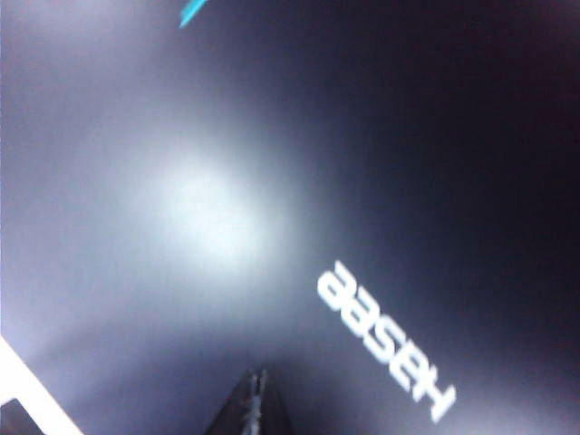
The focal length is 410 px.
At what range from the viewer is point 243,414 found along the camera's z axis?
0.079 meters

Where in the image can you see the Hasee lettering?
(385, 340)

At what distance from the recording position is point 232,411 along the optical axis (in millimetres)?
80

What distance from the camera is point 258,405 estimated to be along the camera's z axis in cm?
8.1

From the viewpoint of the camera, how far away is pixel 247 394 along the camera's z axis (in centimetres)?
8.4
